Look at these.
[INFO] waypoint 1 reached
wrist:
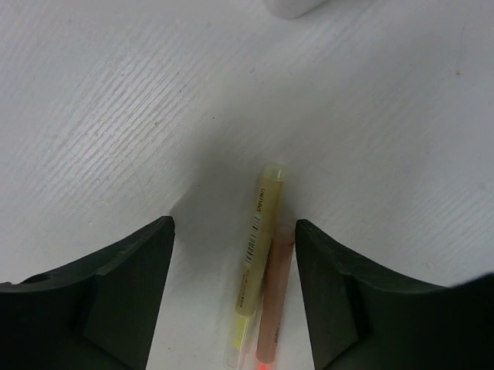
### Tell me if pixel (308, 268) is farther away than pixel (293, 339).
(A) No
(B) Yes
A

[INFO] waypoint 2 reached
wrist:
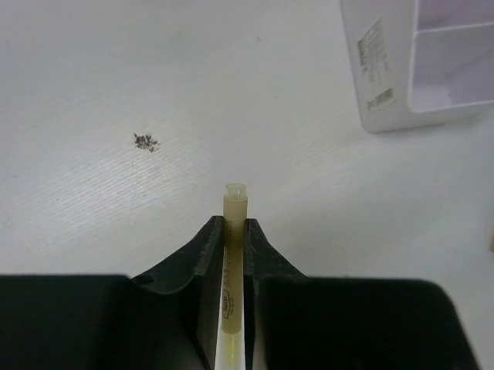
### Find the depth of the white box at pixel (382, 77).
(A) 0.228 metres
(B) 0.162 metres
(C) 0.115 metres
A

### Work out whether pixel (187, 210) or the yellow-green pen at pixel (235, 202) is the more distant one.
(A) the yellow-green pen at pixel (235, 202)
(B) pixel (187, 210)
B

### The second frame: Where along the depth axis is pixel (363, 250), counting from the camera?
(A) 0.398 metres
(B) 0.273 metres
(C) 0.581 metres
B

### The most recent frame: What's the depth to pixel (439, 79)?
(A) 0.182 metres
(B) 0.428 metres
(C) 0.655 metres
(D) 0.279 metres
D

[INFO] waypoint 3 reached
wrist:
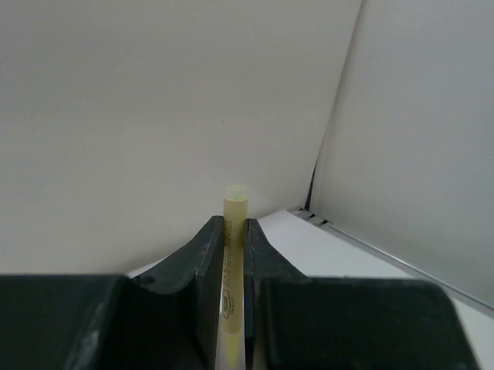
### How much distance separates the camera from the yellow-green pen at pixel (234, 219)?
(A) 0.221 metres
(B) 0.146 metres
B

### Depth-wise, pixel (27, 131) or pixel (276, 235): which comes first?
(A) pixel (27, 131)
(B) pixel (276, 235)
A

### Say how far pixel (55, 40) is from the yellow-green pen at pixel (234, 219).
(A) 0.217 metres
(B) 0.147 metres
A

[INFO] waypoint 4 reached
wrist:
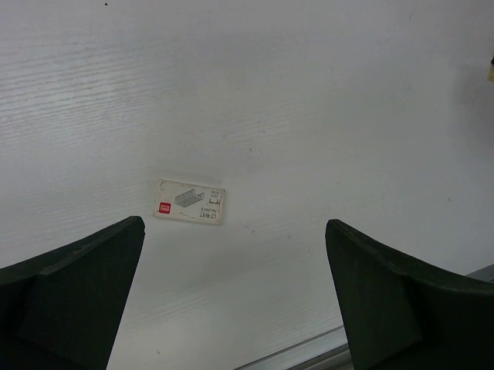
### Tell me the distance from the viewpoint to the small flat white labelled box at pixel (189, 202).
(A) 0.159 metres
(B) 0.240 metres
B

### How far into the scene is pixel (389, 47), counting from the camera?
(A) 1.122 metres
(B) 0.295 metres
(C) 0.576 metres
B

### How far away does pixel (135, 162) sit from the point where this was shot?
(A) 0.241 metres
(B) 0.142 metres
A

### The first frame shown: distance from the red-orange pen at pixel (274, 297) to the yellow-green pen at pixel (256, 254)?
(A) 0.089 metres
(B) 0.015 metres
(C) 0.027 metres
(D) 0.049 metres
C

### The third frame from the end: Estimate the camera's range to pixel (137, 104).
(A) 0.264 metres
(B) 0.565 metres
A

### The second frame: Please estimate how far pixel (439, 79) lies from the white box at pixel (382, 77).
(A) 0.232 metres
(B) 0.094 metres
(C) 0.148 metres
B

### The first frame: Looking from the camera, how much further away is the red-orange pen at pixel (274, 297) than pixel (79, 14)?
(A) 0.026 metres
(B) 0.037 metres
B

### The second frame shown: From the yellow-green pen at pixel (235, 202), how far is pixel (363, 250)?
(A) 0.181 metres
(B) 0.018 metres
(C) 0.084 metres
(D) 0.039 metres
A

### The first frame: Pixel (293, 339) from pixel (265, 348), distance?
0.018 metres

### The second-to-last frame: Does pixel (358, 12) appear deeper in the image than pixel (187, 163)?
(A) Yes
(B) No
A

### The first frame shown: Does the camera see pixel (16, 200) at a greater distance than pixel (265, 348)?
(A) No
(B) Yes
A

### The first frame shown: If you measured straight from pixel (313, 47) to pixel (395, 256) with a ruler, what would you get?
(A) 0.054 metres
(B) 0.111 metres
B

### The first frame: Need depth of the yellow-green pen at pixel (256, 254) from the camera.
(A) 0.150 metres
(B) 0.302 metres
A

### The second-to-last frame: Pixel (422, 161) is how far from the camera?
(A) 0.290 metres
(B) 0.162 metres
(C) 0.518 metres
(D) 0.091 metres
C

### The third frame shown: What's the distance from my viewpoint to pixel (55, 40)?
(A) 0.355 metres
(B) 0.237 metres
B

